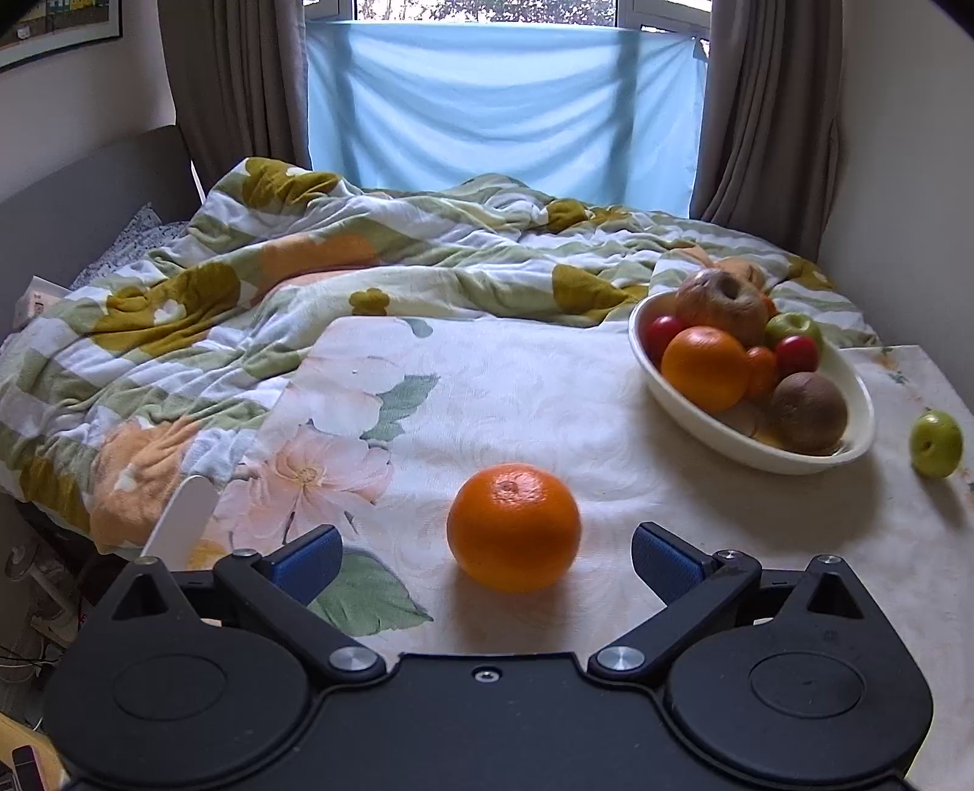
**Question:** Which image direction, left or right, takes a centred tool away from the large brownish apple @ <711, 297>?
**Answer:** left

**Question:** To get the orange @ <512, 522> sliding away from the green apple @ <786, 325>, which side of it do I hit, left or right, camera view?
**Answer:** right

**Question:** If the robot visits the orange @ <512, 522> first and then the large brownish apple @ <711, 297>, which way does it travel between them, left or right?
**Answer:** right

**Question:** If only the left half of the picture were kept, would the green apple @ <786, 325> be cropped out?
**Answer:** yes

